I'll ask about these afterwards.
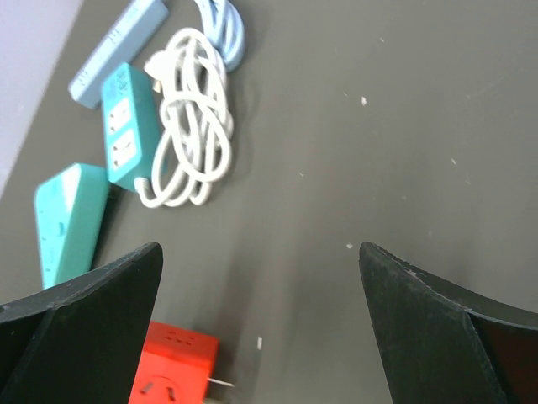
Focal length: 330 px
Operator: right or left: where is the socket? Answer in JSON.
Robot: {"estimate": "left"}
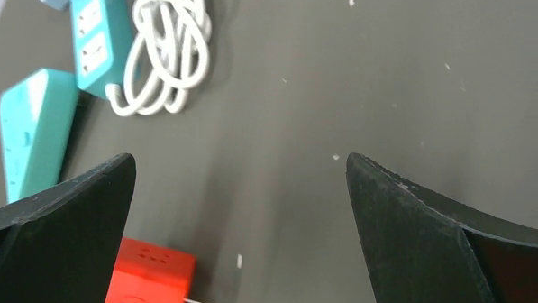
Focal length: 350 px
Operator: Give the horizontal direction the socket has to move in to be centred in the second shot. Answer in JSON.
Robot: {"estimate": "right"}
